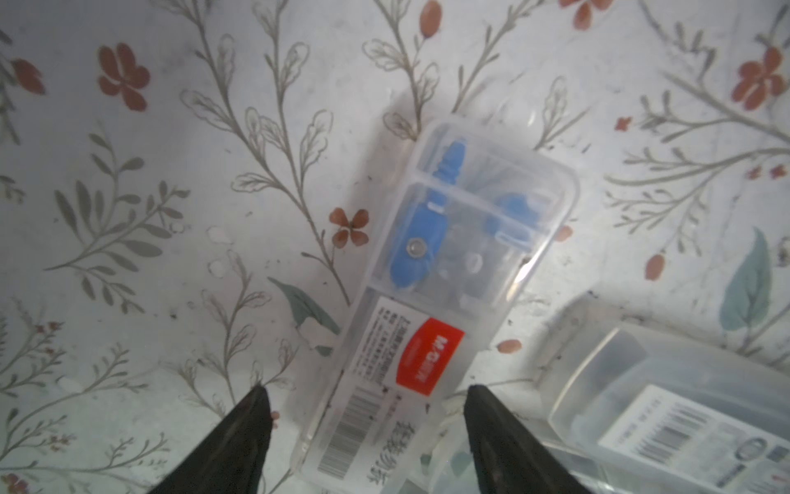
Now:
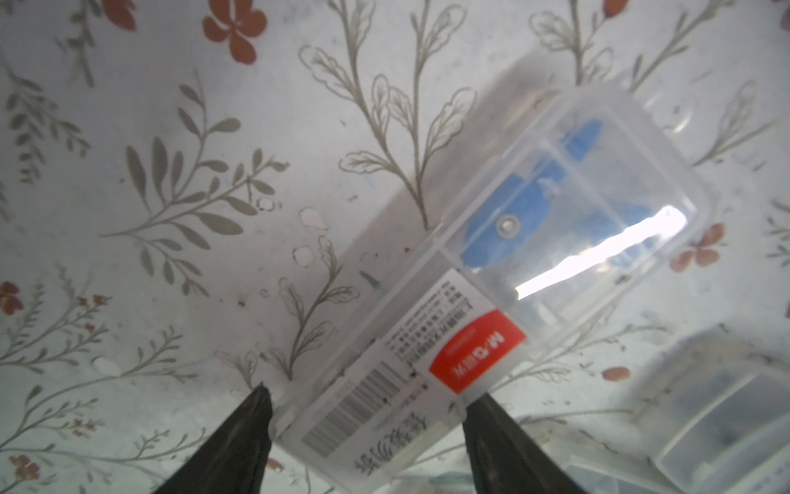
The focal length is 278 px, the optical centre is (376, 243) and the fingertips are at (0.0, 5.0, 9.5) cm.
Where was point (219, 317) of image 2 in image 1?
[156, 330]
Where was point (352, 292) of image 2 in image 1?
[265, 296]
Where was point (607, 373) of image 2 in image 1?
[501, 347]
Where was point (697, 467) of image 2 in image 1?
[573, 419]
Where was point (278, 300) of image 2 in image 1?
[203, 310]
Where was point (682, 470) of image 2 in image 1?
[565, 424]
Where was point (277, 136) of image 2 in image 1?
[176, 168]
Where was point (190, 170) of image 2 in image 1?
[110, 205]
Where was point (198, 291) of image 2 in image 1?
[135, 309]
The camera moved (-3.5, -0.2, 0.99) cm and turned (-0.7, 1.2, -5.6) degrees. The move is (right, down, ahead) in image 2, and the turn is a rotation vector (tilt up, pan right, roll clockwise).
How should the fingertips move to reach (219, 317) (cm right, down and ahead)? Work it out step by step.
Match in image 1: (156, 330)
Lens distortion: small
Corrected for the turn = (156, 330) rotated by (0.7, -1.2, 5.6) degrees = (140, 305)
Parallax in x = 140 - 219 = -79 px
Pixels from centre = 140 - 376 = -236 px
Depth = (focal length * move right - pixels from centre * move ahead) / parallax = (278 * (-3.5) - (-236) * 0.99) / (-79) = (-973 - (-233.64)) / (-79) = -739.36 / (-79) = 9.4 cm
Right of the camera: about -5.3 cm
Down from the camera: about 2.3 cm
From the fingertips = (right, down, depth) - fingertips = (-5.3, 2.3, 9.4) - (0.0, 5.0, 9.5) = (-5.3, -2.7, -0.1) cm
Between the fingers? no
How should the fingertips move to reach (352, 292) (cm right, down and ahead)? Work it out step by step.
Match in image 1: (265, 296)
Lens distortion: small
Corrected for the turn = (265, 296) rotated by (0.7, -1.2, 5.6) degrees = (254, 282)
Parallax in x = 254 - 352 = -98 px
Pixels from centre = 254 - 376 = -122 px
Depth = (focal length * move right - pixels from centre * move ahead) / parallax = (278 * (-3.5) - (-122) * 0.99) / (-98) = (-973 - (-120.78)) / (-98) = -852.22 / (-98) = 8.7 cm
Right of the camera = (x - centre x) * depth / focal length = (352 - 376) * 8.7 / 278 = -0.8 cm
Down from the camera = (y - centre y) * depth / focal length = (292 - 243) * 8.7 / 278 = 1.5 cm
From the fingertips = (right, down, depth) - fingertips = (-0.8, 1.5, 8.7) - (0.0, 5.0, 9.5) = (-0.8, -3.5, -0.8) cm
Between the fingers? no
